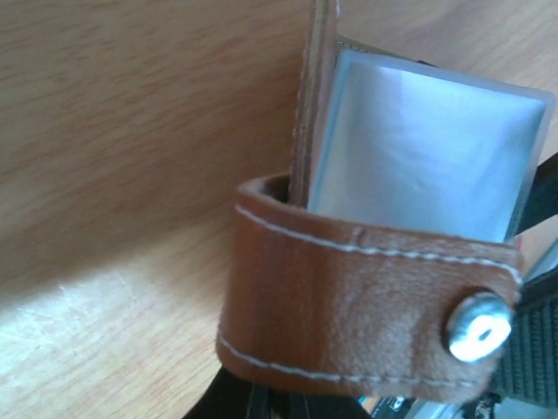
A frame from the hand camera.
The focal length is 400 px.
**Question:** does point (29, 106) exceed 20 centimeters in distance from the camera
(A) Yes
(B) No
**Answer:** (B)

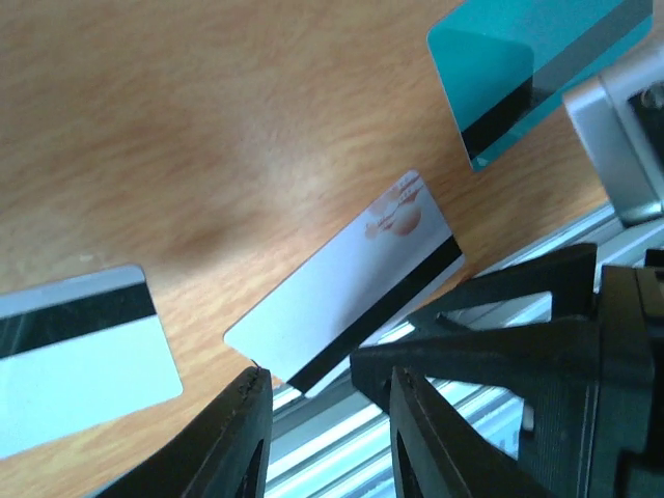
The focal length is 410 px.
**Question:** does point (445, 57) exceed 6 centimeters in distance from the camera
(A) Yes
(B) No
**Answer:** (A)

